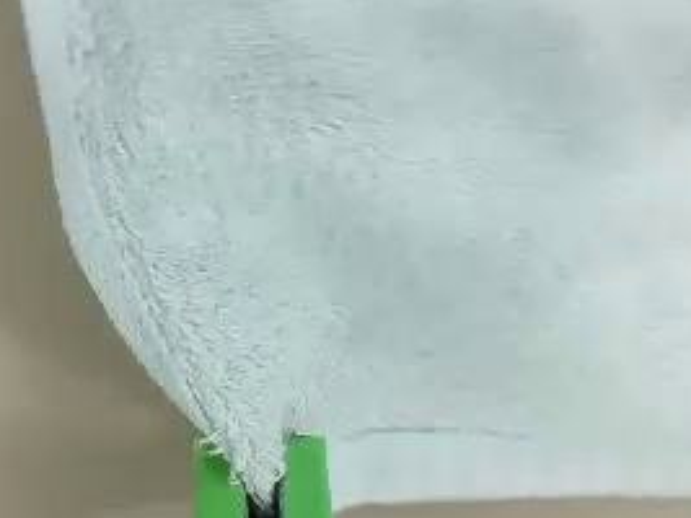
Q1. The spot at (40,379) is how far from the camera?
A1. 172 millimetres

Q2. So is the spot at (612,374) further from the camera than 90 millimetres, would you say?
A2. Yes

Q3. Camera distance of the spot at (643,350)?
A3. 198 millimetres

